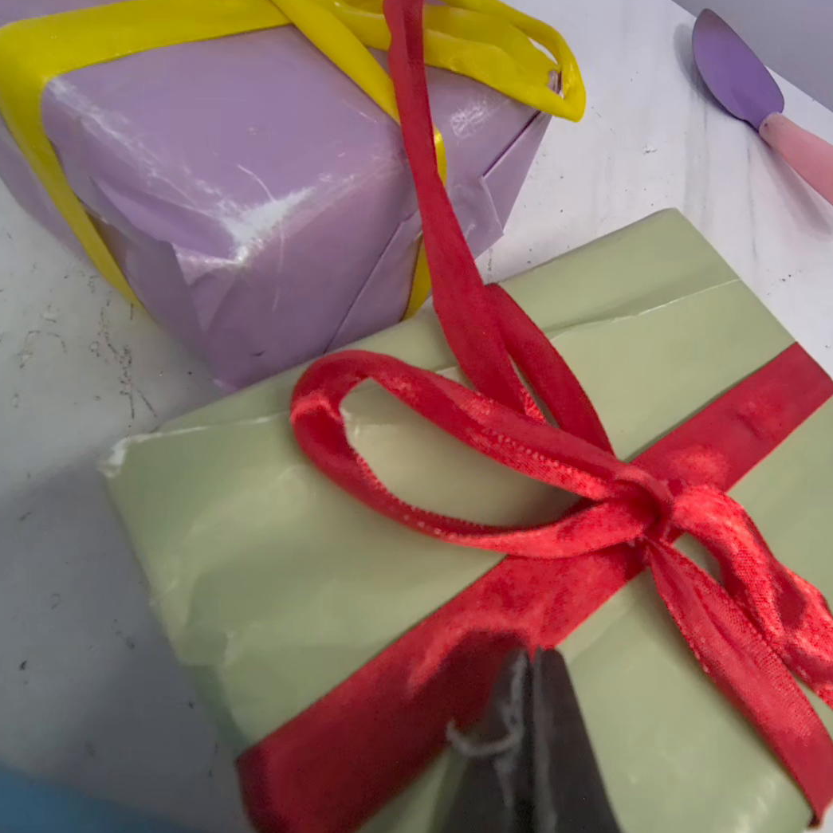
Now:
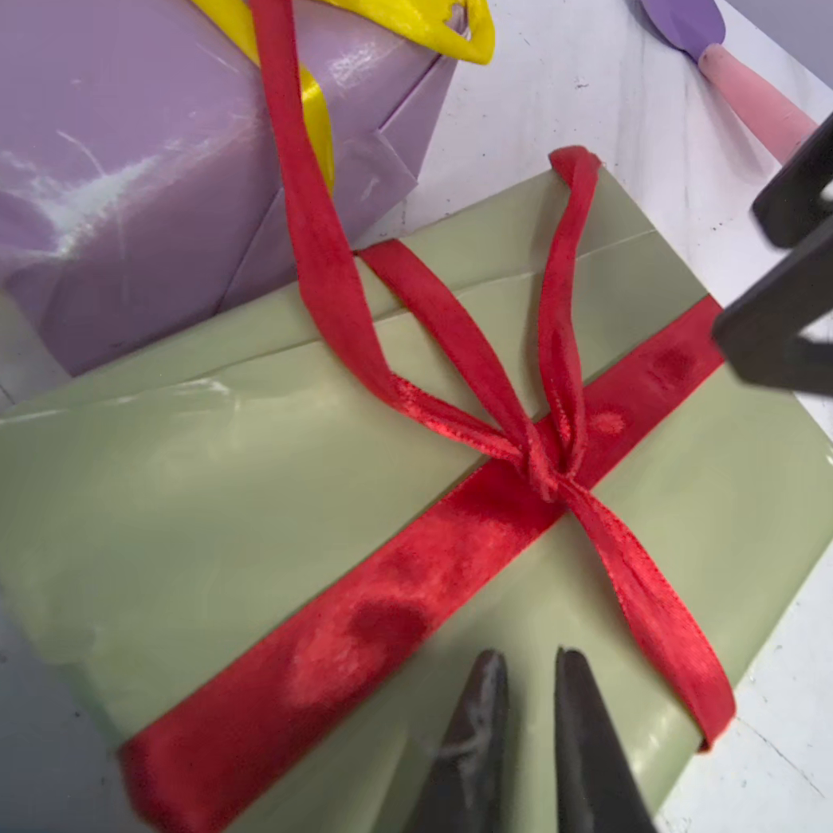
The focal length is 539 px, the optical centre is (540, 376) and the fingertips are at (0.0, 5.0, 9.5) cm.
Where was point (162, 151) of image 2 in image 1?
[317, 182]
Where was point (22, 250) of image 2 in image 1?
[208, 257]
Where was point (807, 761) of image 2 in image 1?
out of view
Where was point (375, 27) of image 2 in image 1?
[486, 88]
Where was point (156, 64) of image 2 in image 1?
[313, 117]
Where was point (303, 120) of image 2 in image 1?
[435, 159]
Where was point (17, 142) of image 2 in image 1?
[209, 173]
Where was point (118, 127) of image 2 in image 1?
[283, 164]
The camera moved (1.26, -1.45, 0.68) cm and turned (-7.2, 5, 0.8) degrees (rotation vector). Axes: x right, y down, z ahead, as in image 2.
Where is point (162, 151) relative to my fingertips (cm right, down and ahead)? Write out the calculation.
Same point in image 1: (317, 182)
Lens distortion: small
Corrected for the turn = (317, 182) rotated by (7.2, -5, -0.8) degrees = (241, 95)
Shift in x = 241 - 162 = 79 px
Pixels from centre = 241 - 540 = -299 px
Depth = (focal length * move right - pixels from centre * move ahead) / shift = (539 * 1.26 - (-299) * 0.68) / 79 = (679.14 - (-203.32)) / 79 = 882.46 / 79 = 11.2 cm
Right of the camera ≈ -7.9 cm
Down from the camera ≈ -4.4 cm
From the fingertips = (right, down, depth) - fingertips = (-7.9, -4.4, 11.2) - (0.0, 5.0, 9.5) = (-7.9, -9.4, 1.7) cm
If I closed now, would that point be between the fingertips? no
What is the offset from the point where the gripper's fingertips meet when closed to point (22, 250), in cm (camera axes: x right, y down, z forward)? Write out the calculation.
Same point in image 1: (208, 257)
Lens distortion: small
Corrected for the turn = (208, 257) rotated by (7.2, -5, -0.8) degrees = (122, 179)
Shift in x = 122 - 22 = 100 px
Pixels from centre = 122 - 540 = -418 px
Depth = (focal length * move right - pixels from centre * move ahead) / shift = (539 * 1.26 - (-418) * 0.68) / 100 = (679.14 - (-284.24)) / 100 = 963.38 / 100 = 9.6 cm
Right of the camera ≈ -9.3 cm
Down from the camera ≈ -2.1 cm
From the fingertips = (right, down, depth) - fingertips = (-9.3, -2.1, 9.6) - (0.0, 5.0, 9.5) = (-9.3, -7.1, 0.1) cm
If I closed now, would that point be between the fingertips? no
